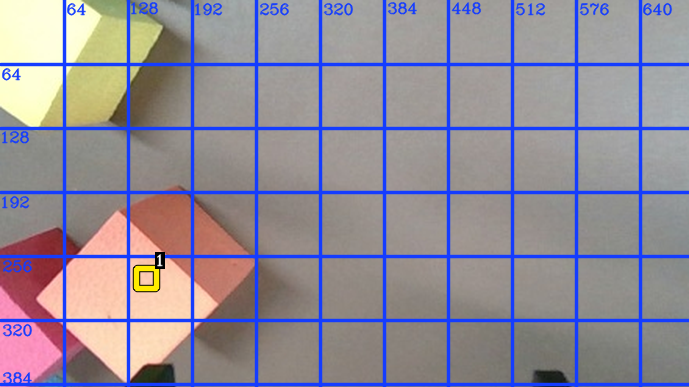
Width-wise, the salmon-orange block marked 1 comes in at 82 mm.
